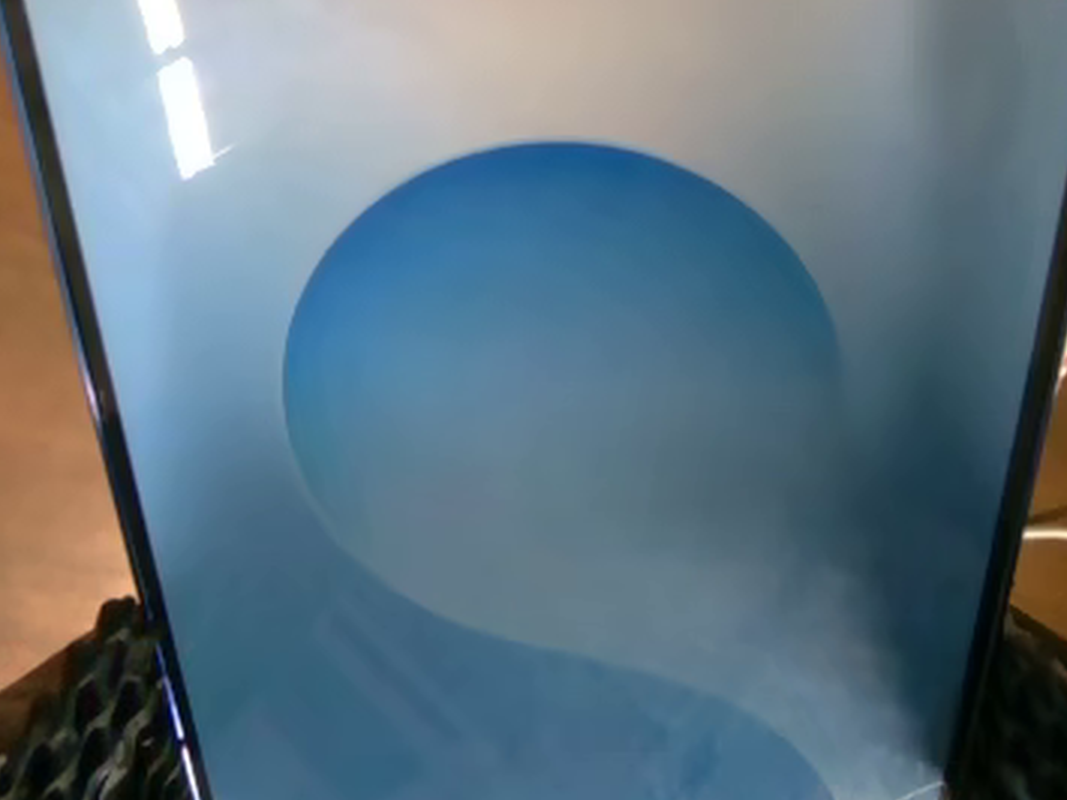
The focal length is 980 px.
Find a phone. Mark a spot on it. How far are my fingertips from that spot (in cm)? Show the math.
Where the fingertips would meet: at (569, 663), depth ≈ 9.5 cm
Phone: at (566, 85), depth ≈ 6.7 cm
Forward = object depth - fingertip depth = 6.7 - 9.5 = -2.8 cm
Right of the fingertips ≈ 0.0 cm
Down from the fingertips ≈ -5.0 cm
Total distance = √(forward² + right² + down²) = √((-2.8)² + 0.0² + (-5.0)²) = 5.7 cm
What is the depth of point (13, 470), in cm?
34.4
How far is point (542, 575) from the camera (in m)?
0.083
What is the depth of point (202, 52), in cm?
6.7
